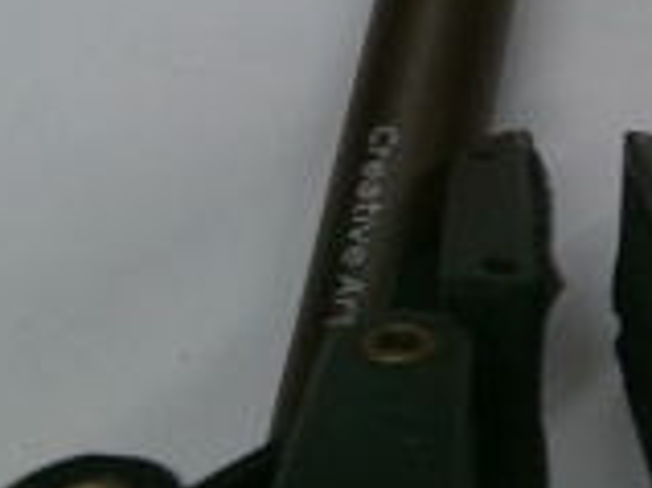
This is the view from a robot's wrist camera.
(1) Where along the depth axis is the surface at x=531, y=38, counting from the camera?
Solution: Somewhere near 12.5 cm.
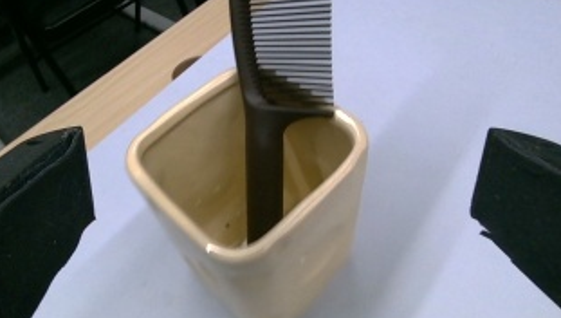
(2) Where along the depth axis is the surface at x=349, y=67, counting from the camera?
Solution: Somewhere near 34.4 cm.
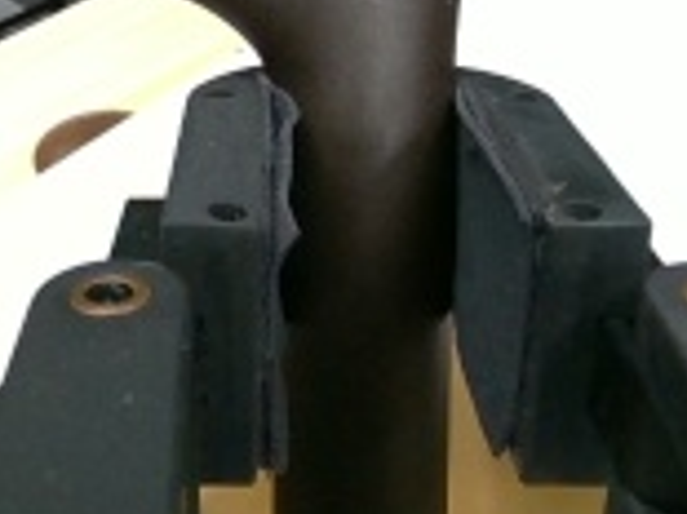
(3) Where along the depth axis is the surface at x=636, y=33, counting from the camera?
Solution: Somewhere near 38.7 cm.
